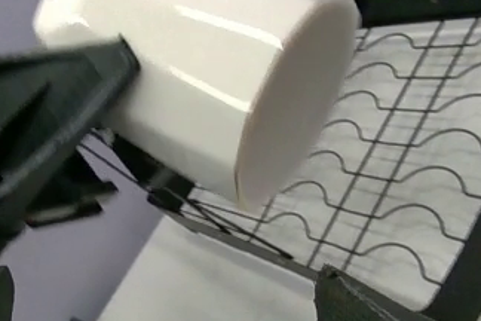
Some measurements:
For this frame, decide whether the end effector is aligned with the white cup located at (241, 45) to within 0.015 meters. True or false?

false

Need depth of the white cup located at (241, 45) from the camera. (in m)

About 0.182 meters.

